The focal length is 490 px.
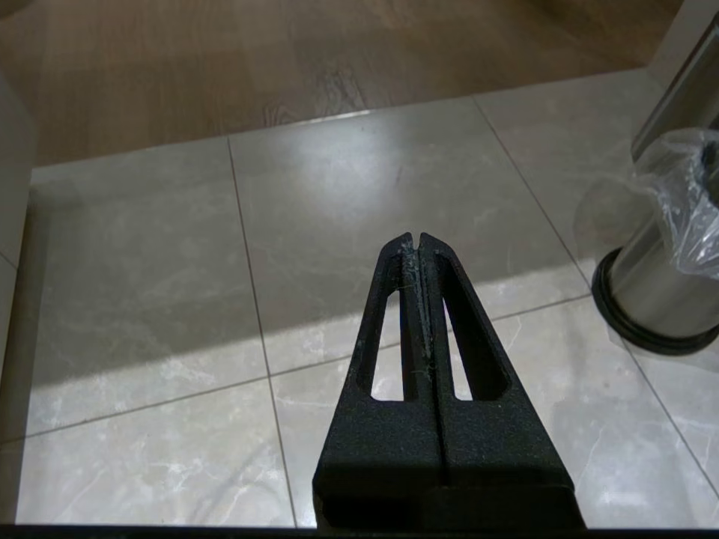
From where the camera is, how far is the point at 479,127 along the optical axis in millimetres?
1172

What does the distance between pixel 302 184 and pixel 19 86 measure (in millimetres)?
800

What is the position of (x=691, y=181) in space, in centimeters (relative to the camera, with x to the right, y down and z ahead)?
(43.3, -11.5, 62.5)

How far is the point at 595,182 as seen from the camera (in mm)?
1067

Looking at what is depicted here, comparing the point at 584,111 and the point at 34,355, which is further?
the point at 584,111

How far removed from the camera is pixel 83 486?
0.71 meters

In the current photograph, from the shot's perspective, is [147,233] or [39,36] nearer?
[147,233]

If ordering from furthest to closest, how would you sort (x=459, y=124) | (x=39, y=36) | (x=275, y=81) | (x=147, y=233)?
(x=39, y=36), (x=275, y=81), (x=459, y=124), (x=147, y=233)

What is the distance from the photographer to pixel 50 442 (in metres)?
0.74

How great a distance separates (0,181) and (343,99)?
747 mm

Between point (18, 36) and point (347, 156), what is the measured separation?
104.9 cm

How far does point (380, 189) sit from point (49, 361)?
0.68m

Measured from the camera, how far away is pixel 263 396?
0.79m

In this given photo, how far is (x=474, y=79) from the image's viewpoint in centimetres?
129.2

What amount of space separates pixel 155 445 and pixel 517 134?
0.99 metres

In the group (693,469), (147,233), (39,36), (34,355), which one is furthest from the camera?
(39,36)

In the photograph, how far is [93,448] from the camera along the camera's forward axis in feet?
2.42

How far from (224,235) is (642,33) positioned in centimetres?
135.7

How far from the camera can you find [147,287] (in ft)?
2.96

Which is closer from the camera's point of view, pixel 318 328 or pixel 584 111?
pixel 318 328

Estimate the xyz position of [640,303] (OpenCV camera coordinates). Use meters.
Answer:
(0.472, 0.057, 0.807)

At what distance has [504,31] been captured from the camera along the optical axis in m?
1.43

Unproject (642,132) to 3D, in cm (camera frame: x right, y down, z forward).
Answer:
(63.7, -30.8, 108.4)
